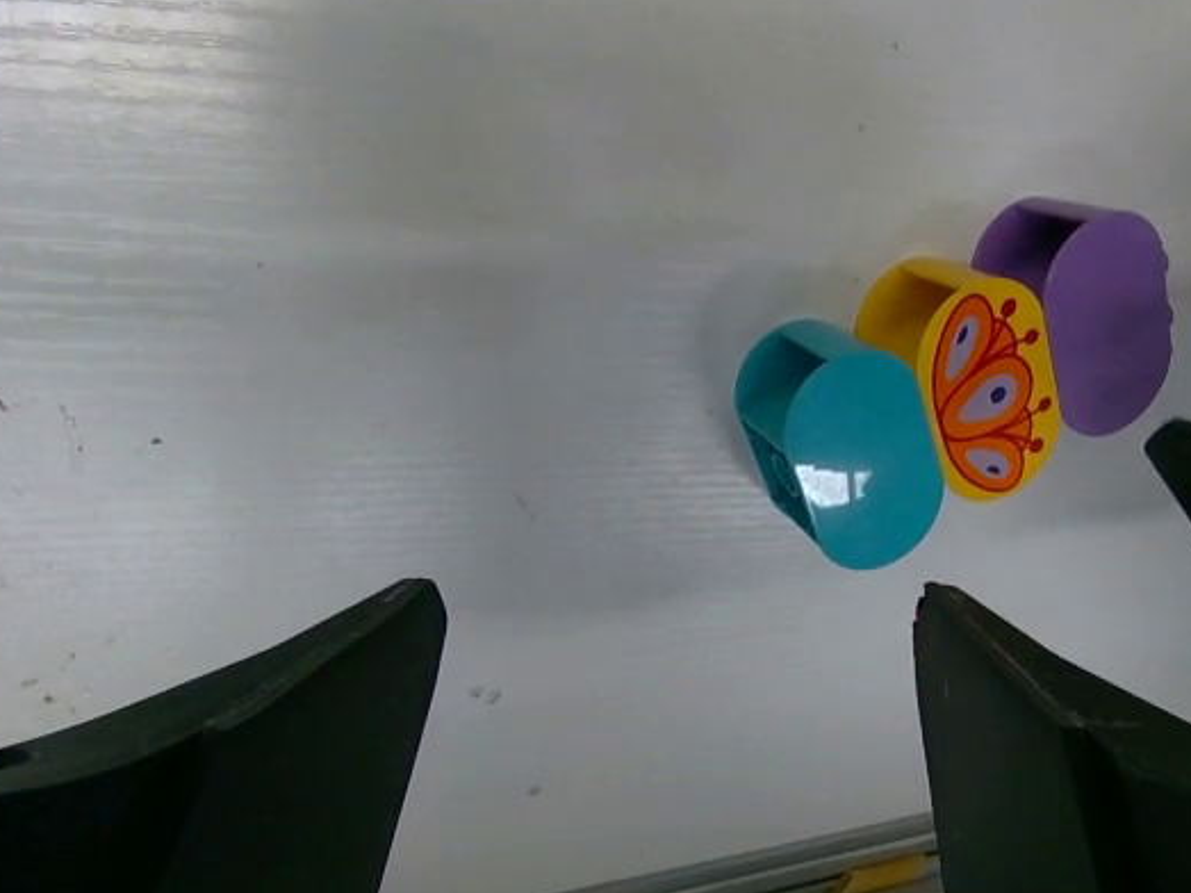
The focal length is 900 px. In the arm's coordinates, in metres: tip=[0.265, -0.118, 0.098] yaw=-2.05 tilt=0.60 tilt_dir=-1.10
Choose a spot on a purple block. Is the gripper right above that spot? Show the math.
Purple block: at (1091, 263)
Going straight down, the gripper lands at: (542, 439)
Error right in the picture ≈ 0.134 m
Error up in the picture ≈ 0.043 m
Picture right, in the arm's axes = (cos(yaw), sin(yaw)) = (cos(-2.05), sin(-2.05)) = (-0.461, -0.887)
Picture up, in the arm's axes = (-sin(yaw), cos(yaw)) = (0.887, -0.461)
Move = error right × picture right + error up × picture up = 0.134 × (-0.461, -0.887) + 0.043 × (0.887, -0.461) = (-0.024, -0.139) m
Target = tip + move = (0.265, -0.118) + (-0.024, -0.139) = (0.241, -0.257) m
Distance to move = √((-0.024)² + (-0.139)²) = 0.141 m
Lined up (within 0.02 m)? 0.141 ≥ 0.02, so no
